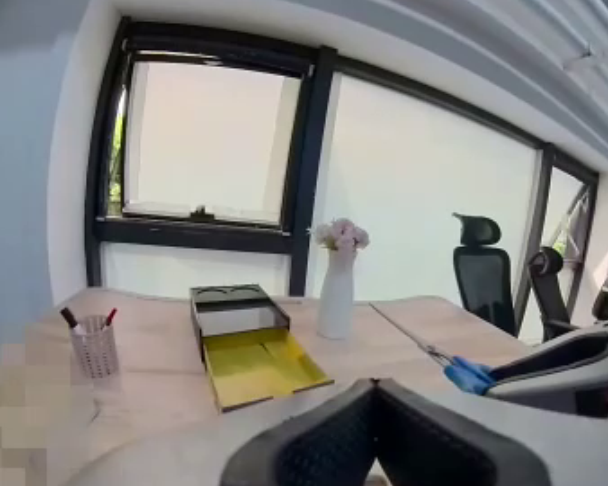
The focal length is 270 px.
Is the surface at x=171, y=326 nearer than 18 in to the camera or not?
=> nope
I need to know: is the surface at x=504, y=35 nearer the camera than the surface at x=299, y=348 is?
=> nope
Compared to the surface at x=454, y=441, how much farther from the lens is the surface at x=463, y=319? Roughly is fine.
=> 31 in
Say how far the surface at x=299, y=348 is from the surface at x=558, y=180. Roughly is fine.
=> 101 in
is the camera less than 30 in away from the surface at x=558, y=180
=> nope
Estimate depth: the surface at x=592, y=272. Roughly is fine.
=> 63 in
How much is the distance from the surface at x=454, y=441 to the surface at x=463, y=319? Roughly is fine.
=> 39 in
